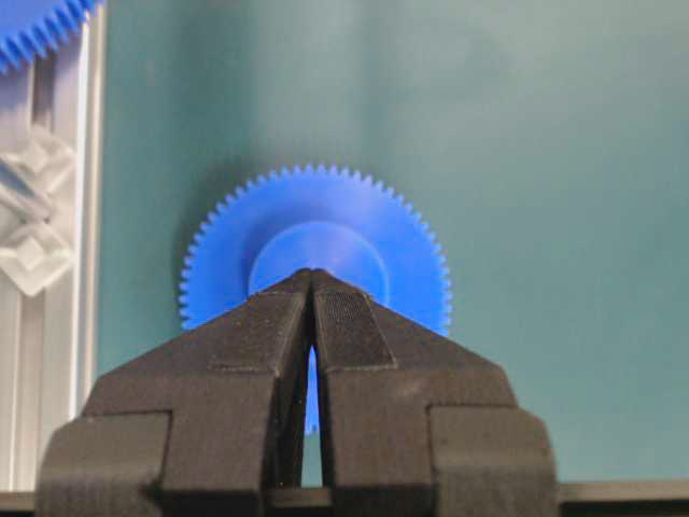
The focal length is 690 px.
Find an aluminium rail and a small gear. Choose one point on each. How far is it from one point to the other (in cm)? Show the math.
Aluminium rail: pixel (59, 323), depth ≈ 24.0 cm
Small gear: pixel (314, 250), depth ≈ 25.7 cm
Offset across the image ≈ 9.3 cm
Depth offset = 25.7 - 24.0 = 1.7 cm
Distance = sqrt(offset across the image^2 + depth offset^2) = sqrt(9.3^2 + 1.7^2) = 9.5 cm
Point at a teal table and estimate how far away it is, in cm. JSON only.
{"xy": [538, 161], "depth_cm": 29.5}
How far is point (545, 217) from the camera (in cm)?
29.1
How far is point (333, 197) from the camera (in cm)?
27.2
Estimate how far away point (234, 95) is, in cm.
28.9
